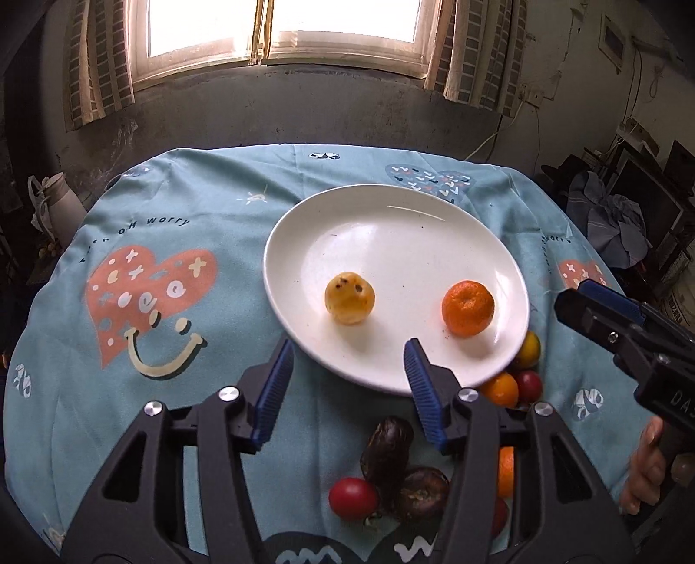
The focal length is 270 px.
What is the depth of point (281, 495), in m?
0.126
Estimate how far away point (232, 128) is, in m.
0.788
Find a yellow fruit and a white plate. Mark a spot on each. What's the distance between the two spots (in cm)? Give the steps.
Yellow fruit: at (350, 298), depth ~ 19.7 cm
White plate: at (391, 243), depth ~ 29.2 cm
Difference across the image ~ 7.0 cm
Depth difference = 29.2 - 19.7 = 9.5 cm
Distance = sqrt(difference across the image**2 + depth difference**2) = sqrt(7.0**2 + 9.5**2) = 11.8 cm
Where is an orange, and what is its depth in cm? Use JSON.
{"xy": [468, 308], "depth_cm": 20.5}
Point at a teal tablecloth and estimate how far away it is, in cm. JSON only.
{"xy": [174, 260], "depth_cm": 22.7}
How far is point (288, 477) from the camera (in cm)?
13.6
